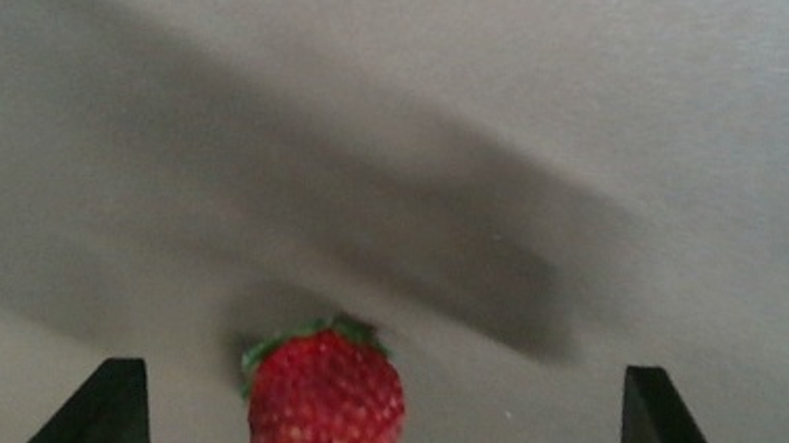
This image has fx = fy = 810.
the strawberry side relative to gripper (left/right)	left
